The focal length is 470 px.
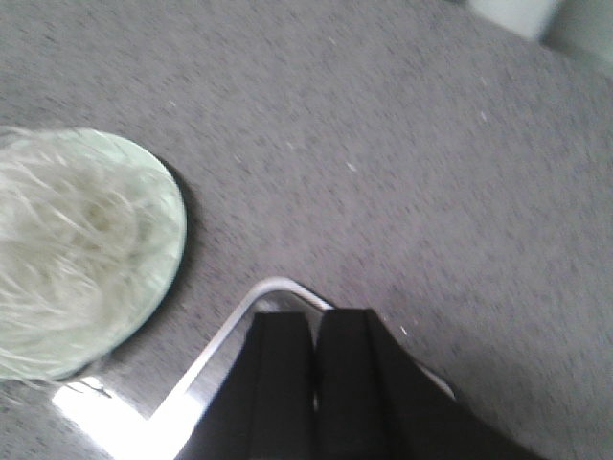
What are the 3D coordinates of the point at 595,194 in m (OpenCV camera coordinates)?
(0.216, -0.018, 0.353)

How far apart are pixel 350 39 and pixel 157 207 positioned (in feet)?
0.727

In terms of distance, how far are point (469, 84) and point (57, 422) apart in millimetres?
389

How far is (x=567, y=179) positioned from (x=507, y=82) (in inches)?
3.76

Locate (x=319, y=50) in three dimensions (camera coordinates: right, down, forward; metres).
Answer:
(0.014, -0.146, 0.411)

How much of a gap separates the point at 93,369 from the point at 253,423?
0.914 feet

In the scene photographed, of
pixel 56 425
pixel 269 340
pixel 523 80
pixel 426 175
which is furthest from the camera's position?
pixel 523 80

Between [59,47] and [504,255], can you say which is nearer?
[504,255]

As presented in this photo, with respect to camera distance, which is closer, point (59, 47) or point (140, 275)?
point (140, 275)

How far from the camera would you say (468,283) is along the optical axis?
1.076ft

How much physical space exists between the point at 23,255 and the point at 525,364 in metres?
0.350

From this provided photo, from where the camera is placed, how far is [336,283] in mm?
328

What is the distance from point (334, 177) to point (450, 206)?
0.089 meters

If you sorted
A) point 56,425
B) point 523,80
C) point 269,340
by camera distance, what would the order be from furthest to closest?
point 523,80 > point 56,425 > point 269,340

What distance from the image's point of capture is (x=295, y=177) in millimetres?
362

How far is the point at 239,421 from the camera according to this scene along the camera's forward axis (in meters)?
0.073

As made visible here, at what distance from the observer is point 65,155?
36.4cm

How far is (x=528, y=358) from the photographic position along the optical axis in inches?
12.13

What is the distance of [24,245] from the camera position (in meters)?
0.341

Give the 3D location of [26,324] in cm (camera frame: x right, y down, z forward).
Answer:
(-18.7, 7.1, 32.1)

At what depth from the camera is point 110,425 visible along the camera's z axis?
297 mm

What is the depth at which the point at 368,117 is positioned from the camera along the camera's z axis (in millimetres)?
383

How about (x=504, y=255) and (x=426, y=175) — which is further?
(x=426, y=175)
